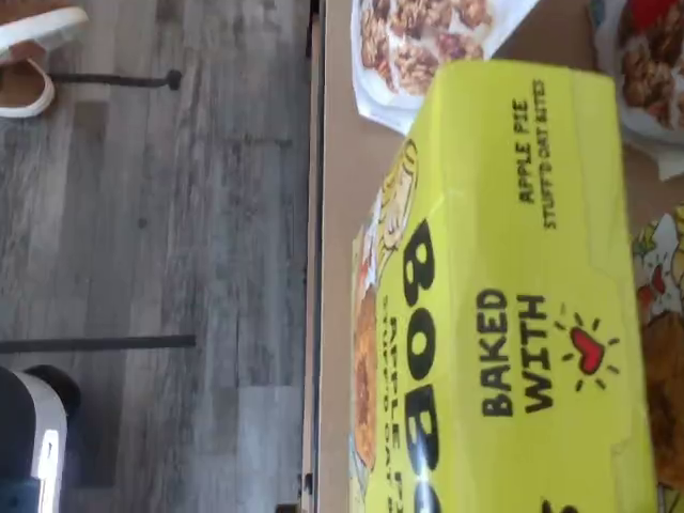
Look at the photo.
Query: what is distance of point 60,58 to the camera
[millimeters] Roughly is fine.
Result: 1140 mm
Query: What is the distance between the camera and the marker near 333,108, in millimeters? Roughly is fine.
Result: I can't spot any marker.
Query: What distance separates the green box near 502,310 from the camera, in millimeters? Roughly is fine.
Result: 147 mm
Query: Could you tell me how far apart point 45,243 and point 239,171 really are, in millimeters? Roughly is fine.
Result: 330 mm
